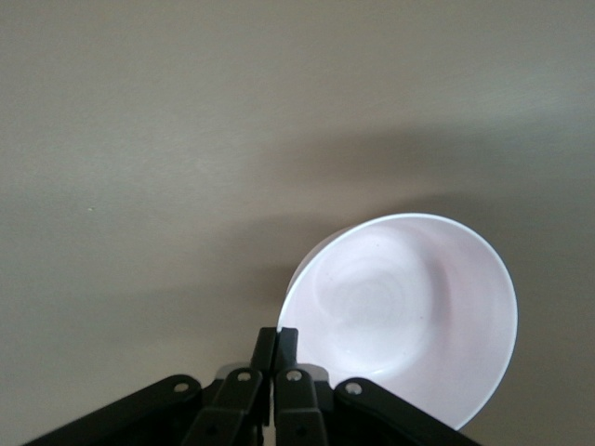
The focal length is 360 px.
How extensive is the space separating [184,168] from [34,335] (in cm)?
16.6

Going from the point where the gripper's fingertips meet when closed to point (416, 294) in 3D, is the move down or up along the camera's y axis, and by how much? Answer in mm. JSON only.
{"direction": "up", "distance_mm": 23}

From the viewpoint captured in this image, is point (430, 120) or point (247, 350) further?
point (247, 350)

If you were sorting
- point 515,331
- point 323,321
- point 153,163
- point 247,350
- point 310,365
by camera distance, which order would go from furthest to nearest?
point 247,350
point 153,163
point 323,321
point 515,331
point 310,365

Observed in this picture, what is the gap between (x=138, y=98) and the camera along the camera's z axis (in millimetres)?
230

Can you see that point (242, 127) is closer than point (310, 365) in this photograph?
No

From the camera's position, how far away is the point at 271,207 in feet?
0.790

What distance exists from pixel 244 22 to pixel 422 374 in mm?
235

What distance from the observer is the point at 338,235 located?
16.9 cm

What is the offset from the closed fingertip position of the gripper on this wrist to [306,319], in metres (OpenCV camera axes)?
(0.014, -0.009, 0.044)

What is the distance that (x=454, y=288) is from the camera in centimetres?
19.9

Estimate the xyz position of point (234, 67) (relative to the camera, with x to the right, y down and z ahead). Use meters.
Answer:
(-0.041, -0.101, 0.226)

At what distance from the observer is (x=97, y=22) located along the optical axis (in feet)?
0.729

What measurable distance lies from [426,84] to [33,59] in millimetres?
249

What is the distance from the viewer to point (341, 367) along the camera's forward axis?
0.705ft

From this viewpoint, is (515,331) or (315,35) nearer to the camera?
(515,331)

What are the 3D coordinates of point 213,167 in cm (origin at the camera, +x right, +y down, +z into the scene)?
(-5.7, -3.9, 23.7)

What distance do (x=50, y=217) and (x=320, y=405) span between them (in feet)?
0.758

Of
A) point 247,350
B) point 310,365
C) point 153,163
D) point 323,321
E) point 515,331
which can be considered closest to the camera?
point 310,365

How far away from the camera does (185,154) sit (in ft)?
0.773

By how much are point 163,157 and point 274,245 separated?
0.094 meters

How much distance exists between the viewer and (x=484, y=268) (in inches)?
6.91

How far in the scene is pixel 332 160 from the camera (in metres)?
0.235

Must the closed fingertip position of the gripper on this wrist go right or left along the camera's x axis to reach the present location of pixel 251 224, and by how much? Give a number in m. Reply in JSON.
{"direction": "left", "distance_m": 0.023}

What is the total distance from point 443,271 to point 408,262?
2.0 centimetres

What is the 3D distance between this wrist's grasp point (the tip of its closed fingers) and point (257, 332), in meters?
0.094

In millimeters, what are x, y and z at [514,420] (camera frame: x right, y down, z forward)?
(159, 143, 264)
